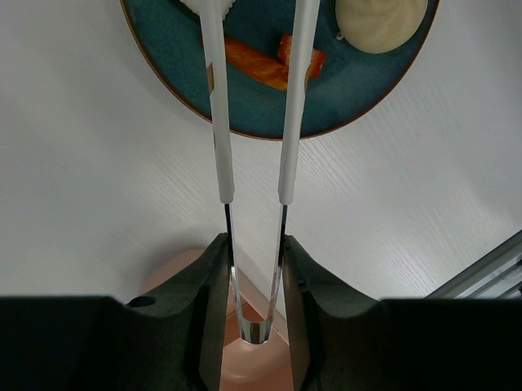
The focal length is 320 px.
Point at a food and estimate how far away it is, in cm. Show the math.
Location: (376, 26)
Endpoints: (338, 26), (418, 26)
Span in the image = 418 - 338 = 80 px
Physical span ≈ 5.3 cm
Distance from the camera = focal length × physical span / span in the image = 320 × 5.3 / 80 = 21.2 cm
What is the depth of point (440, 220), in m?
0.322
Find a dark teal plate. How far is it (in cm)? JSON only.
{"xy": [356, 79], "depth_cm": 24.2}
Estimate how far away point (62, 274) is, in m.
0.290
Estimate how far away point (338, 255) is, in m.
0.322
